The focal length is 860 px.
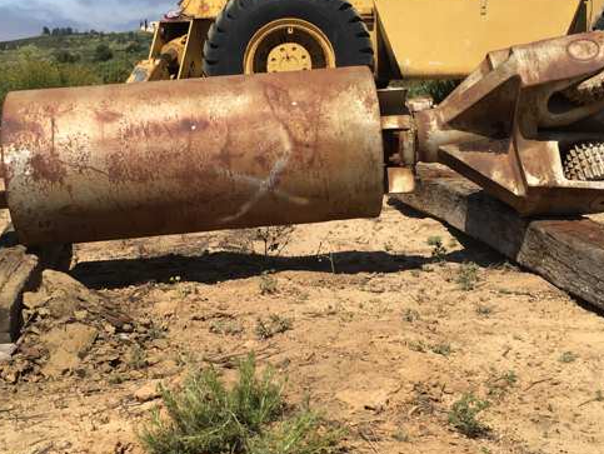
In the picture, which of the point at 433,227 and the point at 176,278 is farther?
the point at 433,227

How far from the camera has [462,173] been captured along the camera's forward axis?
4068mm

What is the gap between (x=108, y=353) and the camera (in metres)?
3.21

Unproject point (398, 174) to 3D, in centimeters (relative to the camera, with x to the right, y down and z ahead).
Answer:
(44, -24, 388)

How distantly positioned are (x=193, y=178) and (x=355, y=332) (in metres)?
0.97

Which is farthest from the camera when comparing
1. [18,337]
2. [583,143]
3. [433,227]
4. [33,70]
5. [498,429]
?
[33,70]

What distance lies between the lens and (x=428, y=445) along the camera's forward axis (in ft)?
8.11

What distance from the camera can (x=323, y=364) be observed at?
3.01 meters

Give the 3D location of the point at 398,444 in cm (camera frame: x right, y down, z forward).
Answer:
(28, 62, 248)

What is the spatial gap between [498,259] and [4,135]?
243cm

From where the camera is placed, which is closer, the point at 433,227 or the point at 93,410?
the point at 93,410

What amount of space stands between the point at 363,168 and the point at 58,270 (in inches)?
57.4

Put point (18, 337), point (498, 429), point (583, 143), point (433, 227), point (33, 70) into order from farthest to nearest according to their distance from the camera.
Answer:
point (33, 70) → point (433, 227) → point (583, 143) → point (18, 337) → point (498, 429)

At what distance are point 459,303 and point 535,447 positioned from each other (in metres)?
1.27

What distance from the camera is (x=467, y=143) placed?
397 centimetres

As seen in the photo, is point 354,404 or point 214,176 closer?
point 354,404

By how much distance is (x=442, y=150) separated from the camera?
3.97 m

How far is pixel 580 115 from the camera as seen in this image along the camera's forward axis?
3837 mm

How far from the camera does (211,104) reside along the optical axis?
12.2 feet

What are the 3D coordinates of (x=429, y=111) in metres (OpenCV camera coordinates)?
(0.60, -0.54, 4.03)

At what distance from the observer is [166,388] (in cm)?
289

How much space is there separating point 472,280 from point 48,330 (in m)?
1.90

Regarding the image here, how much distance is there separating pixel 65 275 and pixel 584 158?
2375 mm
